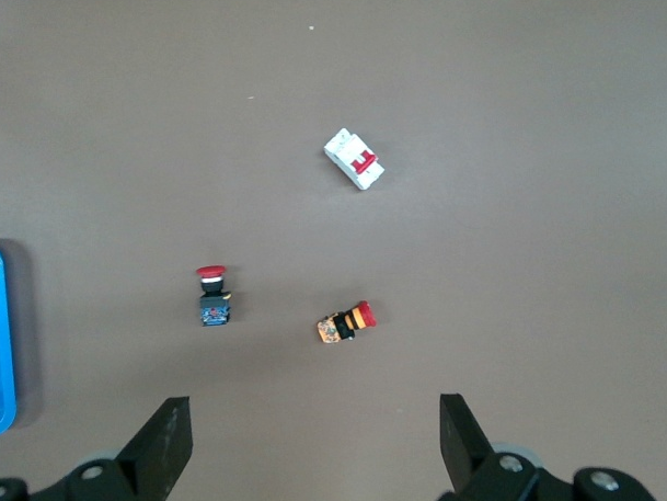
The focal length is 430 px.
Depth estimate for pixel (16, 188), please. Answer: Roughly 22.9 in.
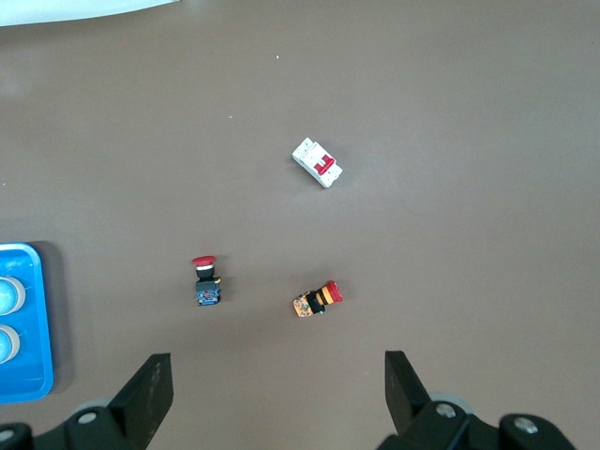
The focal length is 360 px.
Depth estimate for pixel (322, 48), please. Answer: Roughly 23.9 in.
